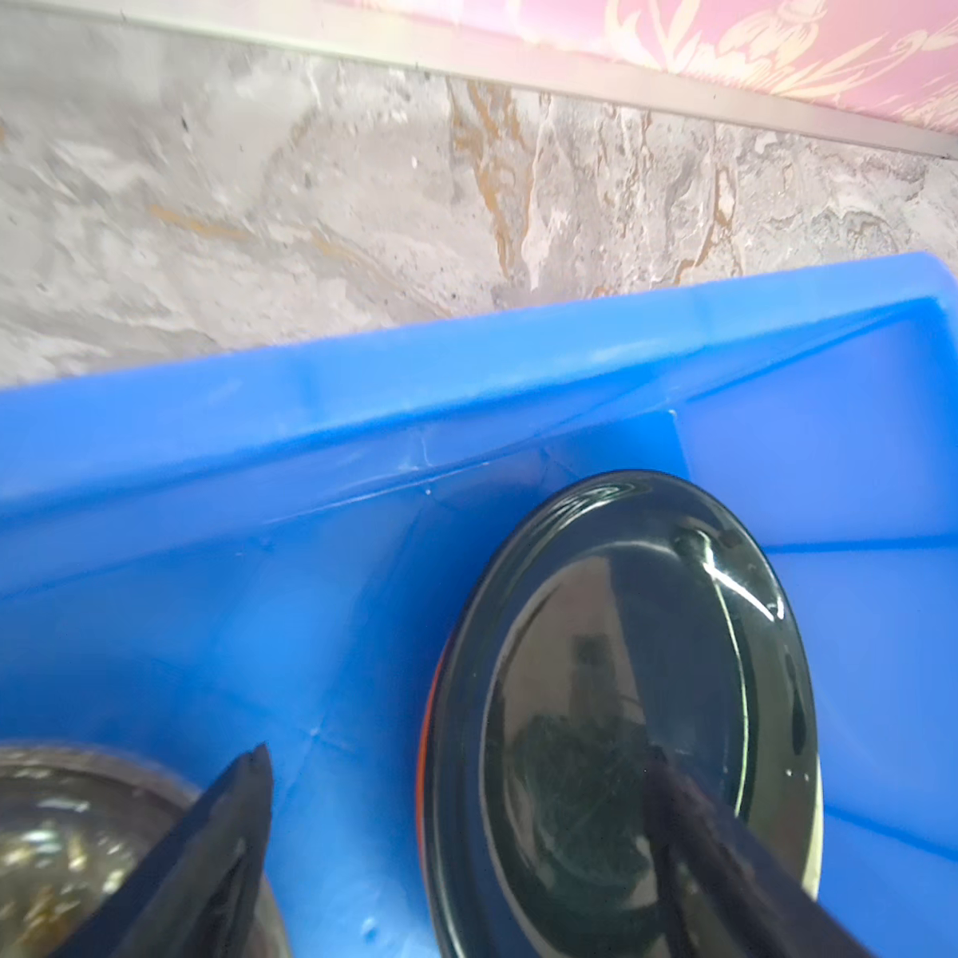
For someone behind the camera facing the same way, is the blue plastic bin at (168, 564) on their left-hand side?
yes
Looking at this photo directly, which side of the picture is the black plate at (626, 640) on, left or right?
right
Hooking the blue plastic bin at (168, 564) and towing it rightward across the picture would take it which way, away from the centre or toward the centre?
toward the centre
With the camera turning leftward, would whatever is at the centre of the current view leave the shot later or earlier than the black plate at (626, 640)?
later
